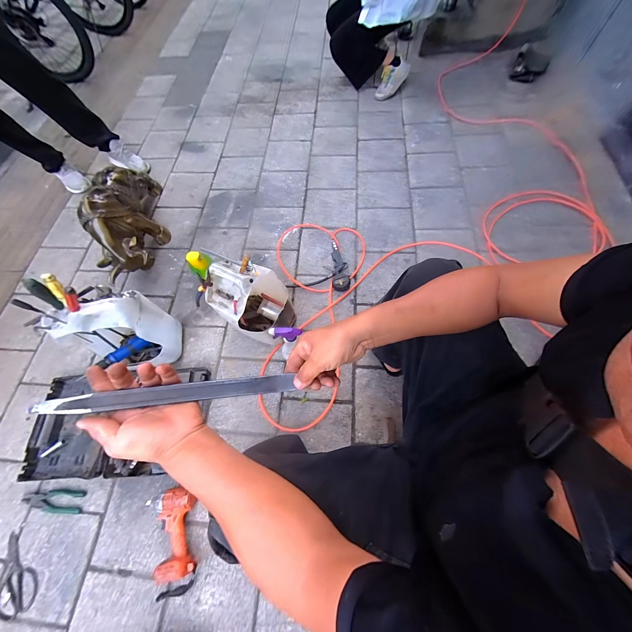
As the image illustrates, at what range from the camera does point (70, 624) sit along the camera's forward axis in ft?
2.302

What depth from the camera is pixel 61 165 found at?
50.36 inches

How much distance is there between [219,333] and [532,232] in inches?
52.94

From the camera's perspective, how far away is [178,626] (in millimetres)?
697

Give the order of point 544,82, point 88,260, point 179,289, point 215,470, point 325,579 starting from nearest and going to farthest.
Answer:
point 325,579
point 215,470
point 179,289
point 88,260
point 544,82

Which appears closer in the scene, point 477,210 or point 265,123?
point 477,210

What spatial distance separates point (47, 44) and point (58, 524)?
2453mm

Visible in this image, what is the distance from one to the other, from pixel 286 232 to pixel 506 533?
1160 millimetres

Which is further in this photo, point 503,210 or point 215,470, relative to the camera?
point 503,210

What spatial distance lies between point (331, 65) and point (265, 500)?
82.17 inches

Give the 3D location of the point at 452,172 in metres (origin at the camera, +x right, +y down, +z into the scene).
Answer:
(0.650, -0.682, 1.267)

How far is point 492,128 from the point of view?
1264mm

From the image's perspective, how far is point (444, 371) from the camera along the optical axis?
0.501 meters

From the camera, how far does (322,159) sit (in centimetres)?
136.2

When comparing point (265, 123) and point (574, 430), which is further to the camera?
point (265, 123)

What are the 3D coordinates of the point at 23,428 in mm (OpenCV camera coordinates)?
(-990, 382, 902)

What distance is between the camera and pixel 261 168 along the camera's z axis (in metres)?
1.325

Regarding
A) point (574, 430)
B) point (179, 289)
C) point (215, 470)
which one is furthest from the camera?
point (179, 289)

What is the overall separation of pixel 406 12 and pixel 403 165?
80.4 centimetres

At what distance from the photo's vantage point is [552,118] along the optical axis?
1.247 metres

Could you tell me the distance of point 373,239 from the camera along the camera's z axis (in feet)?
3.792

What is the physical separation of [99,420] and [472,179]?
153.6 cm

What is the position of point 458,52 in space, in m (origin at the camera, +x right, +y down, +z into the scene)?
(0.749, -1.389, 1.405)
